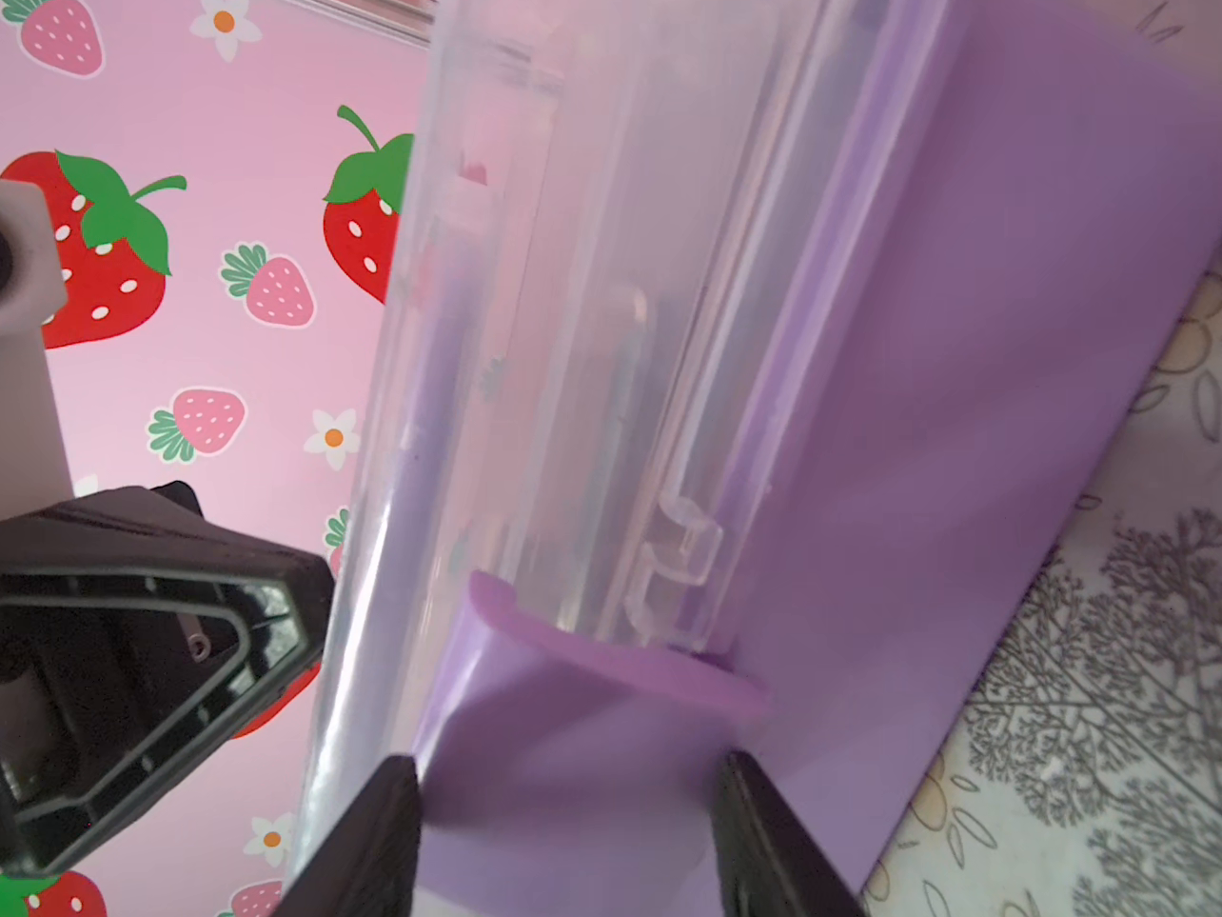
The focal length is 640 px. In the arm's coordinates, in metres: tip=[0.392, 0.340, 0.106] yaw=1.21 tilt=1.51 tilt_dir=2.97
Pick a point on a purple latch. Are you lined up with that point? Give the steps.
Purple latch: at (556, 822)
Where the gripper would land if it went straight down: (561, 794)
Error right in the picture ≈ -0.006 m
Error up in the picture ≈ -0.001 m
Picture right, in the arm's axes = (cos(yaw), sin(yaw)) = (cos(1.21), sin(1.21)) = (0.353, 0.936)
Picture up, in the arm's axes = (-sin(yaw), cos(yaw)) = (-0.936, 0.353)
Move = error right * picture right + error up * picture up = -0.006 * (0.353, 0.936) + (-0.001) * (-0.936, 0.353) = (-0.001, -0.006) m
New position = tip + move = (0.392, 0.340) + (-0.001, -0.006) = (0.391, 0.334) m
Length of the move = sqrt((-0.001)^2 + (-0.006)^2) = 0.006 m
Lined up (within 0.02 m)? 0.006 < 0.02, so yes
